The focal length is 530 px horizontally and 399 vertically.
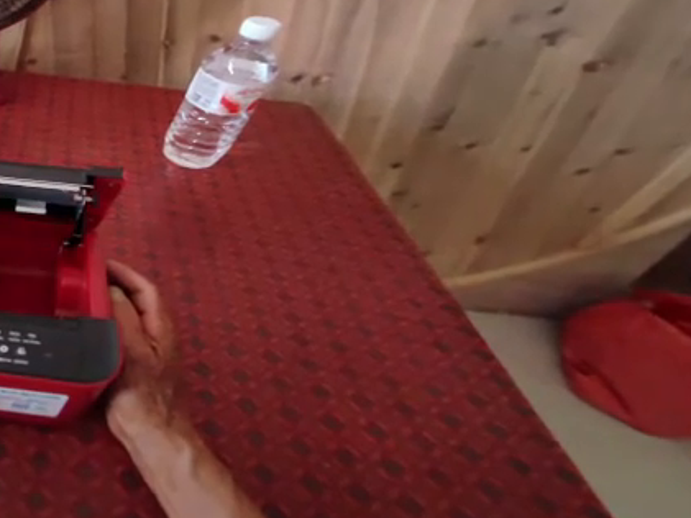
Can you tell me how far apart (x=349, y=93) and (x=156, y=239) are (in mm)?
685

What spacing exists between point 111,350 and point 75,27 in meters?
0.713

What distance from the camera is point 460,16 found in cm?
104.5

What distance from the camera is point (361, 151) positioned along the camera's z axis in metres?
1.213

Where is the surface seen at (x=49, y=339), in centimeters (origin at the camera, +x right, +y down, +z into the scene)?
(-14.0, 7.5, 30.6)

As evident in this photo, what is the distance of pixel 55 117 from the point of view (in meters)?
0.611

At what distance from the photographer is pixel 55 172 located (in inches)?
12.81

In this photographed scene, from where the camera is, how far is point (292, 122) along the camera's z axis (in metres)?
0.813

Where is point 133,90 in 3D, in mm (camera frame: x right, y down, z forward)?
(-221, -291, 739)

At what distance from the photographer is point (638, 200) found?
1.667 meters

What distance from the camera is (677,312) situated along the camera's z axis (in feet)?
6.289

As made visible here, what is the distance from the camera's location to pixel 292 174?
71.5 centimetres

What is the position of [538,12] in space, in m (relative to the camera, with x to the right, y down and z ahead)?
(0.311, -0.517, 1.108)

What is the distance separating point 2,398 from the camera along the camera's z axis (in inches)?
12.10
